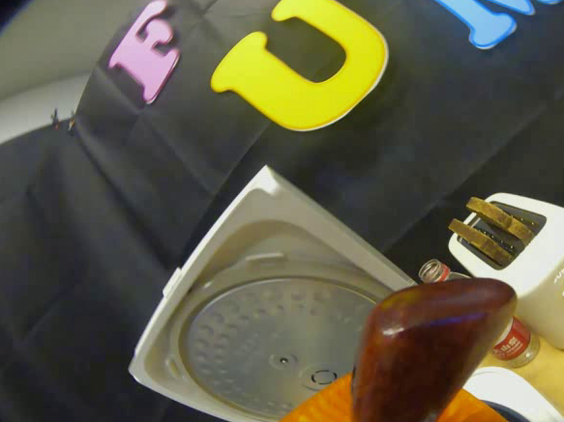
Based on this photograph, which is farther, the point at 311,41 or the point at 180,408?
the point at 180,408

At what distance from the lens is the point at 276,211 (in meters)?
0.171

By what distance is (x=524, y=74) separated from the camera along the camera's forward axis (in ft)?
1.198

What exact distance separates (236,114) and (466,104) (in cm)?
44.7

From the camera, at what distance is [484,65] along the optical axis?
39.7cm

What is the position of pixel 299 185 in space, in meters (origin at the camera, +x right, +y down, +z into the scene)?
(0.033, -0.056, 0.613)

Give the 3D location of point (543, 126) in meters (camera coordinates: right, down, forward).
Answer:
(0.431, -0.188, 0.379)

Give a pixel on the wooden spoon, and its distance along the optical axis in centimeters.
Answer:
[415, 366], 4.6 centimeters

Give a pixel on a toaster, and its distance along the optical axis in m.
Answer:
(544,269), 0.194 m

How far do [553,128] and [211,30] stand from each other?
29.50 inches

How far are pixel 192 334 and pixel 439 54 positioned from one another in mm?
567

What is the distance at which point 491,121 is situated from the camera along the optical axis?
423 millimetres

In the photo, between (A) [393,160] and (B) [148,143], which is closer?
(A) [393,160]

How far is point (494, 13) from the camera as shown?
0.347 m

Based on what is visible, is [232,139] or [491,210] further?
[232,139]

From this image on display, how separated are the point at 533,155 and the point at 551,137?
56 mm

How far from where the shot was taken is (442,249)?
1.743 ft

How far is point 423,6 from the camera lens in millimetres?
405

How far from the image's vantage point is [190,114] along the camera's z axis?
673 mm
